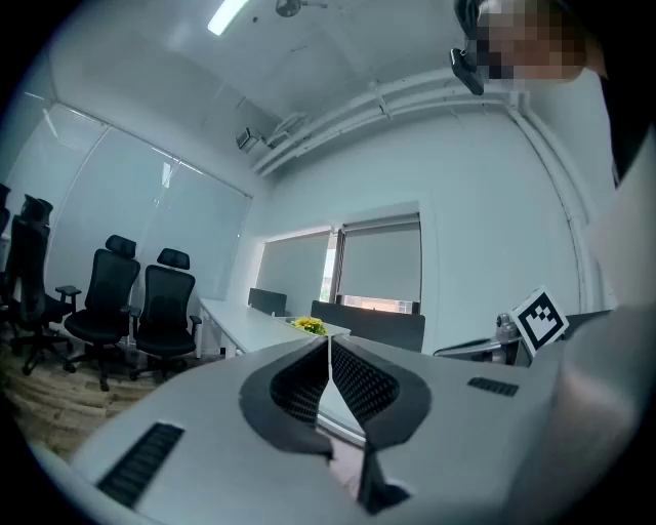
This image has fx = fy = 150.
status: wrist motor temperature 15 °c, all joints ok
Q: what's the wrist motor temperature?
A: 15 °c
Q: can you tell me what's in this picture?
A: a fisheye view of a white office room with gray desks, black mesh chairs, two windows with shades, some yellow flowers and a black and white square marker, with a dark gripper in front and a person partly in view at the top right.
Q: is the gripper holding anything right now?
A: no, nothing
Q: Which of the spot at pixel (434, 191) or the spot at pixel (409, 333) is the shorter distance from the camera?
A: spot at pixel (409, 333)
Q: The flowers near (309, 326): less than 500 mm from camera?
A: no
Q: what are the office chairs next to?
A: the frosted glass wall
